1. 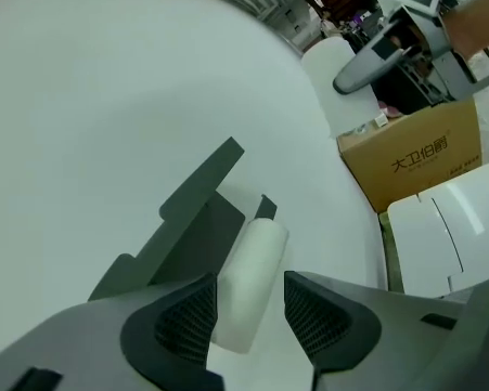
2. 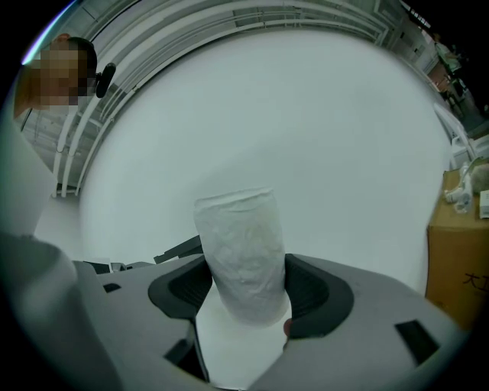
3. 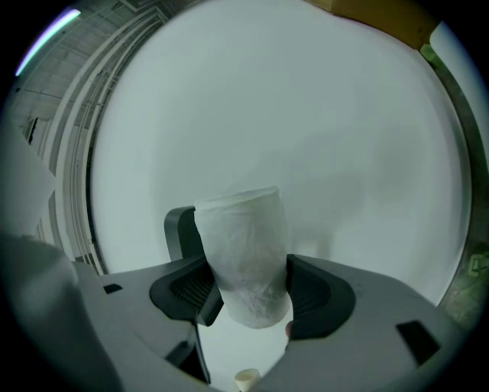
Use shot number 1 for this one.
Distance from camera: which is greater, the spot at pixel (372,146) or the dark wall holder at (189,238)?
The spot at pixel (372,146) is farther.
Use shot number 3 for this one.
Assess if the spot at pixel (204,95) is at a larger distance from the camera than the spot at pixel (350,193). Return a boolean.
True
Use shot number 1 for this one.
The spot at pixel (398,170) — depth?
Looks like 27.8in.
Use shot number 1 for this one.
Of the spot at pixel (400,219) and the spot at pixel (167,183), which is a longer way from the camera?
The spot at pixel (400,219) is farther.
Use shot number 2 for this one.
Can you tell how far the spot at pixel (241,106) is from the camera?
Around 13.7in.
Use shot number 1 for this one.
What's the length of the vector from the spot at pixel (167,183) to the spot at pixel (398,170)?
Best guess: 43.4in.
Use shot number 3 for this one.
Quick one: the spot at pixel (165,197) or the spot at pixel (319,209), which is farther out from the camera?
The farther one is the spot at pixel (165,197).
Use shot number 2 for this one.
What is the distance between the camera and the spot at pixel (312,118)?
About 11.7in from the camera.
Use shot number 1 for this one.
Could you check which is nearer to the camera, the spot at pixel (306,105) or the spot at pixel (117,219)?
I'd say the spot at pixel (117,219).
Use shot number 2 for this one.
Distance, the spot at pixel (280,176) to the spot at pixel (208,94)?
They're about 19.1in apart.
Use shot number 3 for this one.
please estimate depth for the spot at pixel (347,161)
5.6in or so.
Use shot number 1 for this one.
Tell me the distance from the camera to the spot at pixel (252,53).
I'd estimate 25.7in.
